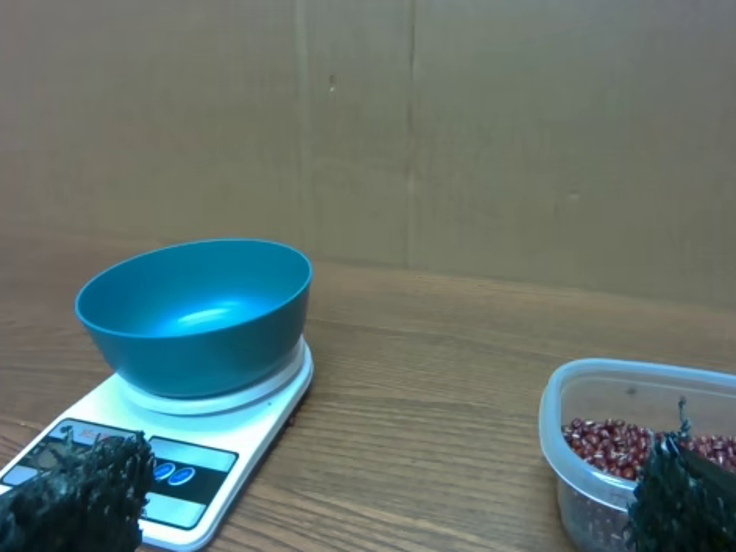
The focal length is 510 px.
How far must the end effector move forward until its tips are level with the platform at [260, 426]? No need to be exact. Approximately 21 cm.
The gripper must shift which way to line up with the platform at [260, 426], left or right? Left.
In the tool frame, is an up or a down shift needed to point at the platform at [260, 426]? Down.
